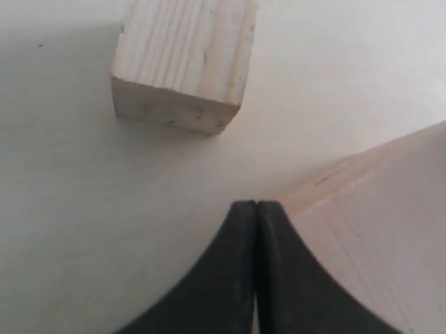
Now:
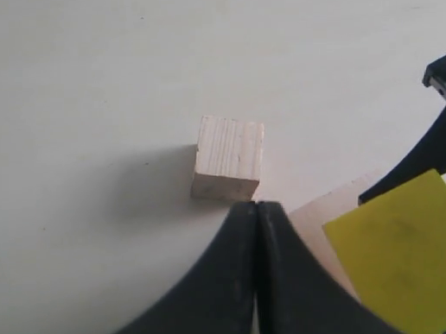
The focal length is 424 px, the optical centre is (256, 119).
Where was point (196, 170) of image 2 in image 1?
[115, 71]
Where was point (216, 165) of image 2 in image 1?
[157, 65]
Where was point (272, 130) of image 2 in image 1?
[274, 14]
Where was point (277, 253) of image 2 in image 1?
on the gripper
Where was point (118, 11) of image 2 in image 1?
out of view
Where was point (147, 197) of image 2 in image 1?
[36, 106]
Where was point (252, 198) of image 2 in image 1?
[227, 126]
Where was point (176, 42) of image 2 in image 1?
out of view
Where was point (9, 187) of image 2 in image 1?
out of view
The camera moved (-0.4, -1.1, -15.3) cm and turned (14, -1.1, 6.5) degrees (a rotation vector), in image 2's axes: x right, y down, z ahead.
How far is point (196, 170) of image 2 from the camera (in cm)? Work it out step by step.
In image 1: (115, 71)
Lens distortion: small
Corrected for the turn = (115, 71) rotated by (-14, 1.1, -6.5) degrees = (124, 191)
Disparity in x = 124 − 196 = -72 px
Pixels from centre = 124 − 256 = -132 px
Depth = (focal length × move right − pixels from centre × move ahead) ÷ disparity = (424 × (-0.4) − (-132) × (-15.3)) ÷ (-72) = (-169.6 − 2019.6) ÷ (-72) = -2189.2 ÷ (-72) = 30.4 cm
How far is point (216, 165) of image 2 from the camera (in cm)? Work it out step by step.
In image 1: (157, 65)
Lens distortion: small
Corrected for the turn = (157, 65) rotated by (-14, 1.1, -6.5) degrees = (166, 180)
Disparity in x = 166 − 216 = -50 px
Pixels from centre = 166 − 256 = -90 px
Depth = (focal length × move right − pixels from centre × move ahead) ÷ disparity = (424 × (-0.4) − (-90) × (-15.3)) ÷ (-50) = (-169.6 − 1377) ÷ (-50) = -1546.6 ÷ (-50) = 30.9 cm
